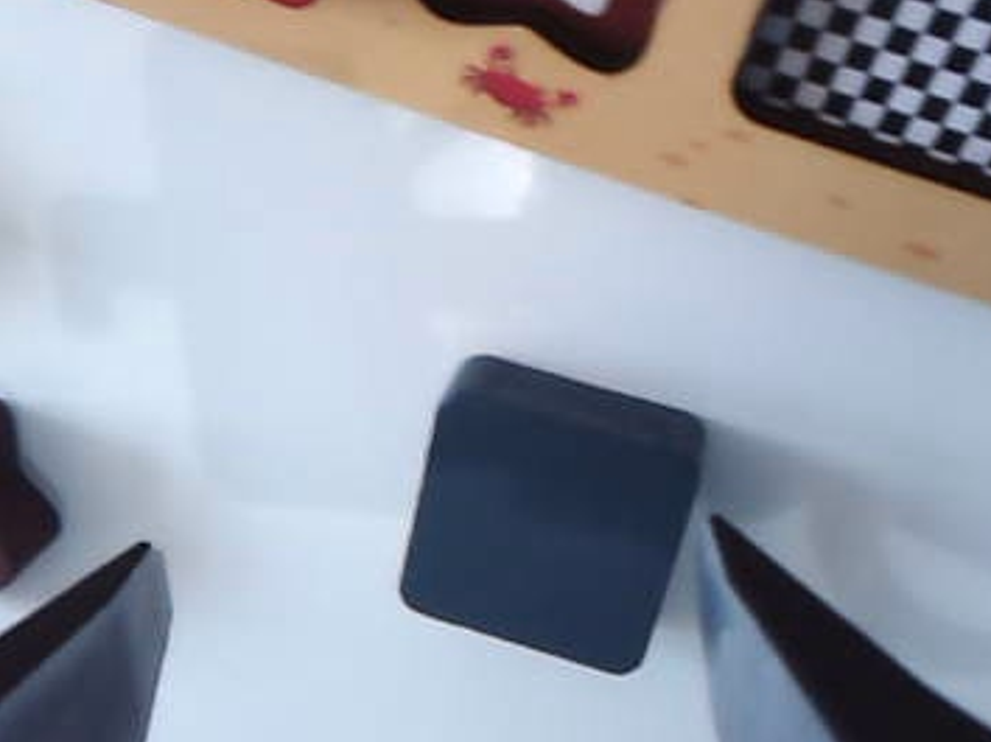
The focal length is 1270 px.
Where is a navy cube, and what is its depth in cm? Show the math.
Pixel: (558, 491)
Edge pixels: (510, 638), (587, 384)
Apparent span = √((587 - 510)² + (638 - 384)²) = 265 px
Actual span ≈ 3.4 cm
Distance from the camera = focal length · actual span / apparent span = 1270 · 3.4 / 265 = 16.3 cm
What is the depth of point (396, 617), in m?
0.179
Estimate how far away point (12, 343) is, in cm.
17.4
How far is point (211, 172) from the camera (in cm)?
15.8
